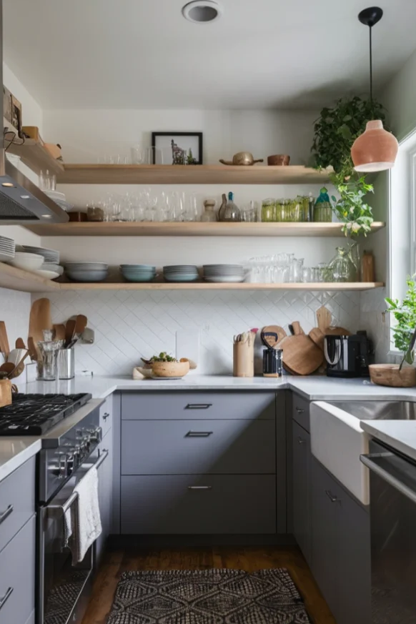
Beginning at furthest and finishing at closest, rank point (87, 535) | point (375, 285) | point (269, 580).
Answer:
point (375, 285), point (269, 580), point (87, 535)

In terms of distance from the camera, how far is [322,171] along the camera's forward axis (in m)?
3.24

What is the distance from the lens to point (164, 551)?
281 centimetres

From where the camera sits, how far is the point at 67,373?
3.09m

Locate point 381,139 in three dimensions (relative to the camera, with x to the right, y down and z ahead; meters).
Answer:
(0.73, -0.73, 2.19)

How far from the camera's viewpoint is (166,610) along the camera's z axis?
7.13 feet

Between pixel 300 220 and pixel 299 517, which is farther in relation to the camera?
pixel 300 220

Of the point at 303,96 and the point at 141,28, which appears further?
the point at 303,96

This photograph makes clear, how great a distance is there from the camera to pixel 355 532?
5.43ft

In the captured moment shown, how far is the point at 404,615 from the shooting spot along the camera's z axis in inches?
48.6

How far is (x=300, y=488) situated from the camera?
258 centimetres

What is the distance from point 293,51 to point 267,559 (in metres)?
2.74

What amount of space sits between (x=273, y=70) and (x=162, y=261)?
1.35 metres

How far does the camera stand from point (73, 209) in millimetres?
3454

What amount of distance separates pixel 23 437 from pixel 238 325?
6.99 feet

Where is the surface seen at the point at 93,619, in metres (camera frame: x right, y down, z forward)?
(-0.48, 1.30, 2.10)

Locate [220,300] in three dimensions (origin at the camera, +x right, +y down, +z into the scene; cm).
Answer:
(8, -8, 347)

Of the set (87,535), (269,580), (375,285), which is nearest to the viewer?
(87,535)

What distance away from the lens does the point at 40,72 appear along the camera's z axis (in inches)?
118

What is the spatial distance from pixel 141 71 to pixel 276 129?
3.35 ft

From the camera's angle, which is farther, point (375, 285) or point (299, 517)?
point (375, 285)

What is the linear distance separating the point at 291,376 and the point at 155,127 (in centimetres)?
192

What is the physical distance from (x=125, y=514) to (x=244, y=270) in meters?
1.72
